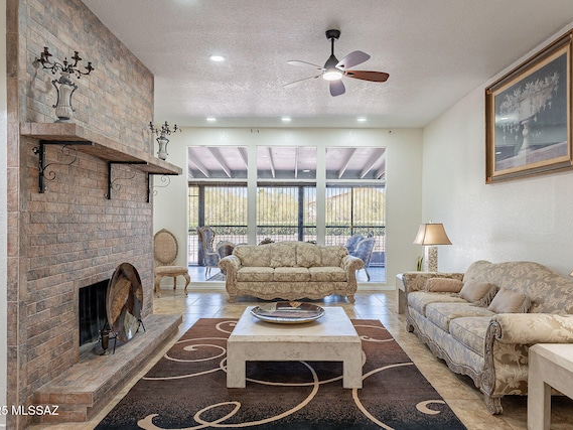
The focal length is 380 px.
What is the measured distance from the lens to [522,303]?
3043 millimetres

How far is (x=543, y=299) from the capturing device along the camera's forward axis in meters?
2.94

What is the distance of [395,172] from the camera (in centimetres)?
691

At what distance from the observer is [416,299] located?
160 inches

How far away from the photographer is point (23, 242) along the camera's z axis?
230cm

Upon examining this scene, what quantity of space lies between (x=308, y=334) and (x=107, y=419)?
1.47 meters

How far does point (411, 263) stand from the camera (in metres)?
6.90

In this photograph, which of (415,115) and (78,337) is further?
(415,115)

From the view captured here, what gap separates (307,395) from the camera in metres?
2.78

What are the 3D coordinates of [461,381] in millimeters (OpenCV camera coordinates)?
(1419, 1344, 3042)

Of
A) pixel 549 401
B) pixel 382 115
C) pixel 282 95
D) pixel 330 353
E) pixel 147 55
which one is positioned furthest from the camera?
pixel 382 115

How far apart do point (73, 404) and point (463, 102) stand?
17.7 feet

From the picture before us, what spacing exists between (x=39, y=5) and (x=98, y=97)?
0.81 meters

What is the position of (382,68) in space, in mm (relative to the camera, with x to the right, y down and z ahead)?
(1049, -1598, 4130)

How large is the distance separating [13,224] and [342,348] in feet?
7.66

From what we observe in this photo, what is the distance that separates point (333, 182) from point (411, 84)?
282cm

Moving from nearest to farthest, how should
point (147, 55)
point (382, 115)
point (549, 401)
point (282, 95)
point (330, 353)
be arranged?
point (549, 401) → point (330, 353) → point (147, 55) → point (282, 95) → point (382, 115)

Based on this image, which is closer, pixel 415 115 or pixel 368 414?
pixel 368 414

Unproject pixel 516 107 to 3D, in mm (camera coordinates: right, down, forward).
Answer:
(2351, -1103, 3838)

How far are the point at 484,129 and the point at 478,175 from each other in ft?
1.90

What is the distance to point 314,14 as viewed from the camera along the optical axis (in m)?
3.04

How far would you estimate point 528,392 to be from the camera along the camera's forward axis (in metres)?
2.34
